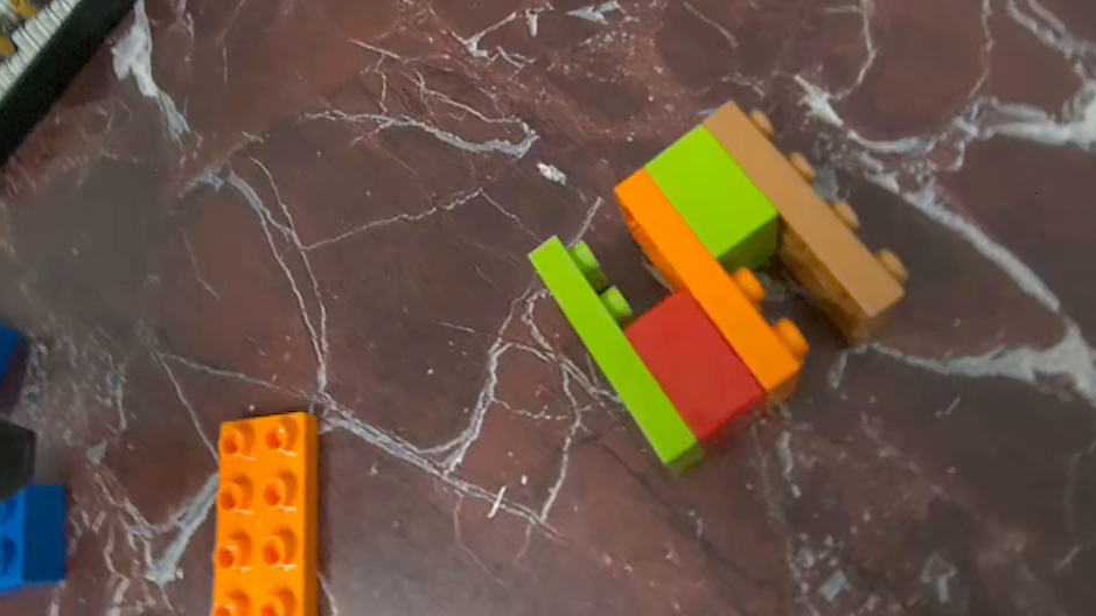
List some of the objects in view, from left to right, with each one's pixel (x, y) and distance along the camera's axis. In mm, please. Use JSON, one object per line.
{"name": "green toy brick", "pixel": [573, 277], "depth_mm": 213}
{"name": "red toy brick", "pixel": [690, 358], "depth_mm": 197}
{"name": "green toy brick", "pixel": [717, 200], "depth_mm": 206}
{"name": "orange toy brick", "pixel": [774, 355], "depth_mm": 190}
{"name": "brown toy brick", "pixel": [856, 287], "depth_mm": 188}

